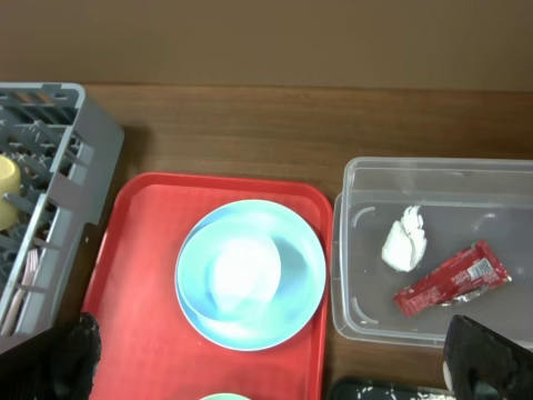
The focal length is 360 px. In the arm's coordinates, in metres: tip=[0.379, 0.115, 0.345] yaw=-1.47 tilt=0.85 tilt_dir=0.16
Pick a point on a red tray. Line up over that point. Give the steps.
Red tray: at (162, 365)
Where the gripper would land: (293, 354)
Gap right in the picture ≈ -0.154 m
Gap up in the picture ≈ -0.013 m
Picture right, in the arm's axes = (cos(yaw), sin(yaw)) = (cos(-1.47), sin(-1.47)) = (0.101, -0.995)
Picture up, in the arm's axes = (-sin(yaw), cos(yaw)) = (0.995, 0.101)
Move = gap right × picture right + gap up × picture up = -0.154 × (0.101, -0.995) + (-0.013) × (0.995, 0.101) = (-0.028, 0.152) m
Goal = tip + move = (0.379, 0.115) + (-0.028, 0.152) = (0.351, 0.267) m
Distance to move = √((-0.028)² + 0.152²) = 0.155 m
Already lined up (within 0.02 m)? 0.155 ≥ 0.02, so no
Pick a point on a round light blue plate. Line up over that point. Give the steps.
Round light blue plate: at (257, 333)
Where the gripper would land: (293, 354)
Gap right in the picture ≈ -0.042 m
Gap up in the picture ≈ 0.022 m
Picture right, in the arm's axes = (cos(yaw), sin(yaw)) = (cos(-1.47), sin(-1.47)) = (0.101, -0.995)
Picture up, in the arm's axes = (-sin(yaw), cos(yaw)) = (0.995, 0.101)
Move = gap right × picture right + gap up × picture up = -0.042 × (0.101, -0.995) + 0.022 × (0.995, 0.101) = (0.018, 0.044) m
Goal = tip + move = (0.379, 0.115) + (0.018, 0.044) = (0.397, 0.159) m
Distance to move = √(0.018² + 0.044²) = 0.048 m
Already lined up (within 0.02 m)? 0.048 ≥ 0.02, so no
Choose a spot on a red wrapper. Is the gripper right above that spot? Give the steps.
Red wrapper: at (473, 270)
Where the gripper would land: (293, 354)
Gap right in the picture ≈ 0.211 m
Gap up in the picture ≈ 0.090 m
Picture right, in the arm's axes = (cos(yaw), sin(yaw)) = (cos(-1.47), sin(-1.47)) = (0.101, -0.995)
Picture up, in the arm's axes = (-sin(yaw), cos(yaw)) = (0.995, 0.101)
Move = gap right × picture right + gap up × picture up = 0.211 × (0.101, -0.995) + 0.090 × (0.995, 0.101) = (0.111, -0.201) m
Goal = tip + move = (0.379, 0.115) + (0.111, -0.201) = (0.490, -0.086) m
Distance to move = √(0.111² + (-0.201)²) = 0.230 m
Lined up (within 0.02 m)? 0.230 ≥ 0.02, so no
